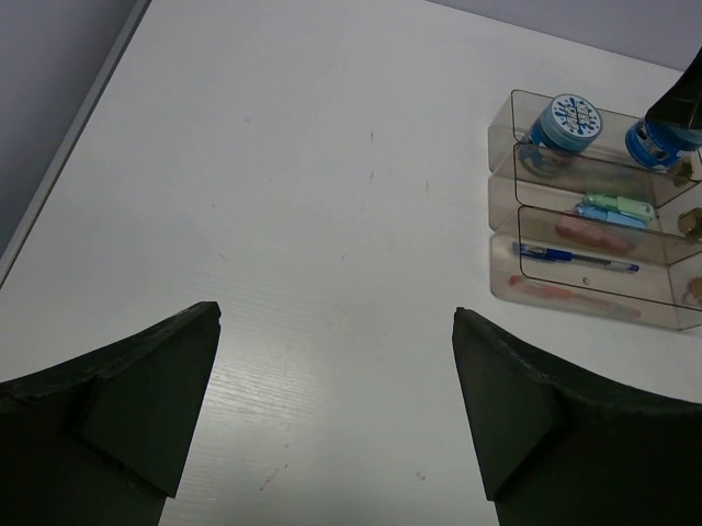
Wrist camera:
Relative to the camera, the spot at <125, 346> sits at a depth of 100 mm.
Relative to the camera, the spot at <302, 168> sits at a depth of 466 mm.
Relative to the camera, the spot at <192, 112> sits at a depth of 470 mm.
